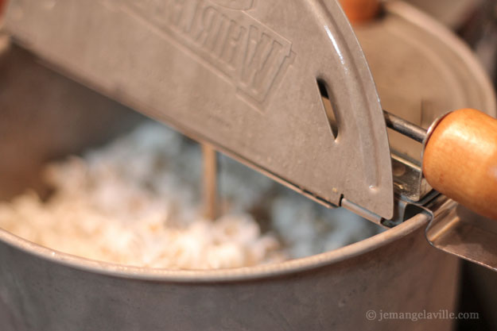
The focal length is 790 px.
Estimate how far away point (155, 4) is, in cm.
36.8
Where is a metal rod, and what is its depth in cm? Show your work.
Position in the image: (210, 182)
Edge pixels: (208, 144), (211, 219)
Span in pixels = sqrt((211 - 208)**2 + (219 - 144)**2) = 75 px
Physical span ~ 4.1 cm
Depth = focal length * physical span / span in pixels = 790 * 4.1 / 75 = 43.2 cm
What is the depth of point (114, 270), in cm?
31.3
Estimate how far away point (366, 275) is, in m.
0.326
